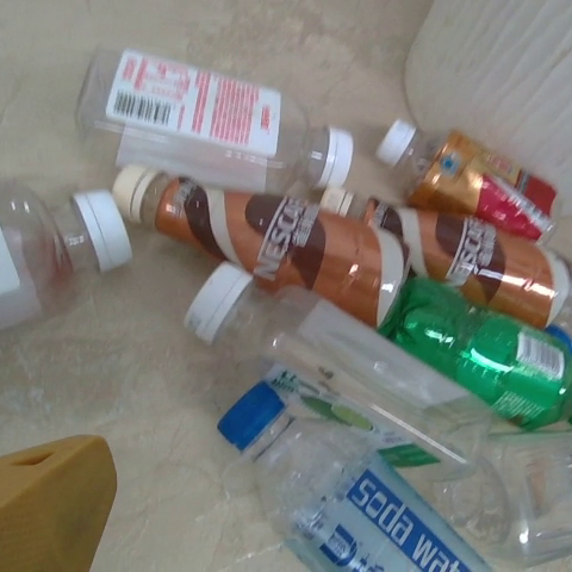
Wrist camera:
In a horizontally flipped copy of this image, which side of the brown bottle @ x=286, y=241 would the green bottle @ x=501, y=358 be on, right or left?
Left.
If I slice the image with a vertical cut through the gripper, which piece, right or left, would contain the green bottle @ x=501, y=358?
Right.
